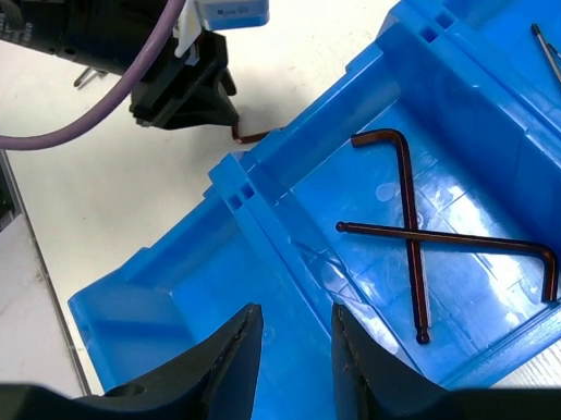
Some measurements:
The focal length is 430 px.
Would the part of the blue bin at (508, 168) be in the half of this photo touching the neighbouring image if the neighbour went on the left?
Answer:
No
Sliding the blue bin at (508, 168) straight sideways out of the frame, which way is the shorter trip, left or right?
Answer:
Right
